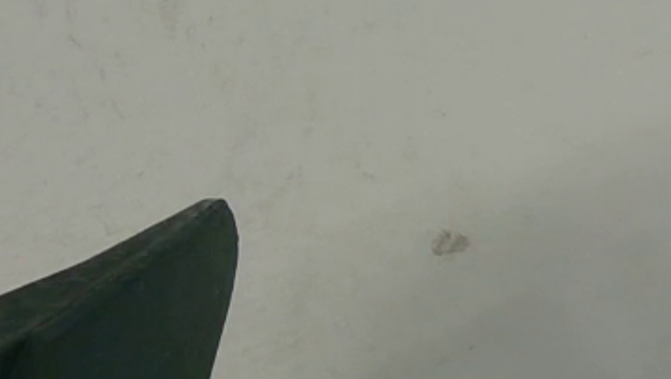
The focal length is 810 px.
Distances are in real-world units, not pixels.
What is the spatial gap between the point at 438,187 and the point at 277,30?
0.091 meters

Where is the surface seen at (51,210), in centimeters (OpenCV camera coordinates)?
(-8.9, 0.6, 28.4)

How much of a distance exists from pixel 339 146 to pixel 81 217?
8.5cm

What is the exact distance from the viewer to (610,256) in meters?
0.240

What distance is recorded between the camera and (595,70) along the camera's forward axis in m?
0.273

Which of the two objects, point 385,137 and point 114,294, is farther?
point 385,137

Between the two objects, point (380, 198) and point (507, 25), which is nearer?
point (380, 198)

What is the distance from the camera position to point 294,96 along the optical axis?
290 millimetres

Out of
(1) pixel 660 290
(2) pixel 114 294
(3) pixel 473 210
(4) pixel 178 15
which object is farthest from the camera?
(4) pixel 178 15

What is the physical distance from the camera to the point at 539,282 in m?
0.241

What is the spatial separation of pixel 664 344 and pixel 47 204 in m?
0.199

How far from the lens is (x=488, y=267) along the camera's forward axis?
0.246 meters

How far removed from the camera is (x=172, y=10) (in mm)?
319

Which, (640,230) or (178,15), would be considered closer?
(640,230)

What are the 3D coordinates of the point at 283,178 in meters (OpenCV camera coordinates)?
(-0.016, -0.004, 0.274)

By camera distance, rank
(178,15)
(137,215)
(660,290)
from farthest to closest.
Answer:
(178,15) > (137,215) > (660,290)

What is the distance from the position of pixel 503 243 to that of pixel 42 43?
0.617 feet

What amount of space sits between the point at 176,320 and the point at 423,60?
0.182 metres

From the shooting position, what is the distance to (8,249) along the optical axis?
0.917ft

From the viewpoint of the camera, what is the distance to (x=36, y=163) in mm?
294

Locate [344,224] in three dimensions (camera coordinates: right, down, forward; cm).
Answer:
(0.4, 1.1, 26.2)

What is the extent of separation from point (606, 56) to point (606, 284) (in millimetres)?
87

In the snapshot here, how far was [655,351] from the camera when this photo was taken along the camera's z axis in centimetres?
22.4
